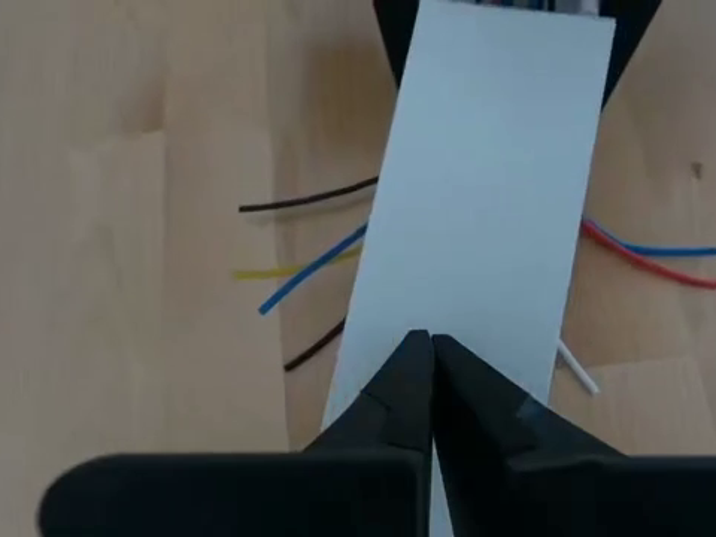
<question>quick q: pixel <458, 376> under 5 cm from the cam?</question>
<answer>no</answer>
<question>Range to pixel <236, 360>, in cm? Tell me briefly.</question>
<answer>18.0 cm from the camera.</answer>
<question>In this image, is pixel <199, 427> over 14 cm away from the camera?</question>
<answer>yes</answer>
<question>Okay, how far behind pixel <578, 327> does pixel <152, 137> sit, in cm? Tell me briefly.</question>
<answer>Around 4.7 cm deeper.</answer>
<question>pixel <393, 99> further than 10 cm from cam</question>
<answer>yes</answer>
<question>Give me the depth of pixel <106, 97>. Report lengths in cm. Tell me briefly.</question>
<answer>22.4 cm from the camera.</answer>
